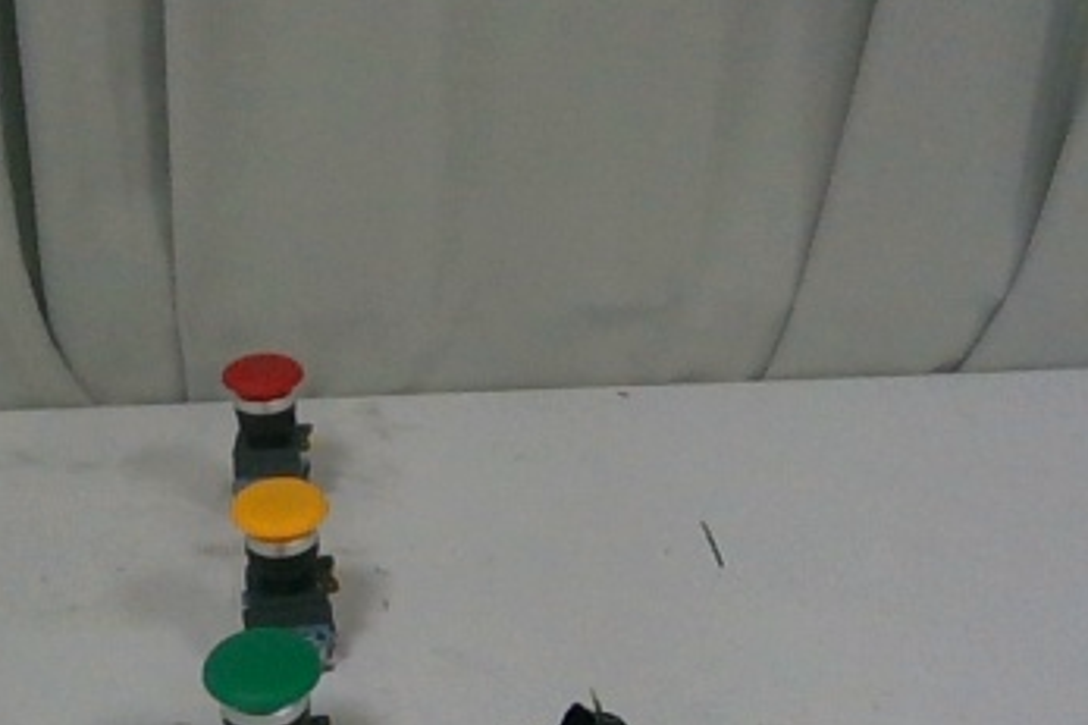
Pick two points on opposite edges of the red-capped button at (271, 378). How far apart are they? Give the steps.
Real size: about 3.7 cm
Opposite edges: (224, 378), (302, 378)
Size in the image = 302 - 224 = 78 px
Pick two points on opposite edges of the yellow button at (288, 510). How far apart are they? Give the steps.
Real size: about 3.6 cm
Opposite edges: (233, 510), (327, 510)
Size in the image = 327 - 233 = 94 px
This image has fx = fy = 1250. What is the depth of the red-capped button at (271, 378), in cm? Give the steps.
Depth = focal length * real size / size in the image = 1250 * 3.7 / 78 = 59.3 cm
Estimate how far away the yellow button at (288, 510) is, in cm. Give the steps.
Depth = focal length * real size / size in the image = 1250 * 3.6 / 94 = 47.9 cm
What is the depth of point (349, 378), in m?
0.705
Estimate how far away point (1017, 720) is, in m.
0.482
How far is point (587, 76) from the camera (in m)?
0.603
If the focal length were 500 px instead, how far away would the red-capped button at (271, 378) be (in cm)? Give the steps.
Depth = focal length * real size / size in the image = 500 * 3.7 / 78 = 23.7 cm
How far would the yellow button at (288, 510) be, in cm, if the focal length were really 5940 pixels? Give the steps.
Depth = focal length * real size / size in the image = 5940 * 3.6 / 94 = 227.5 cm
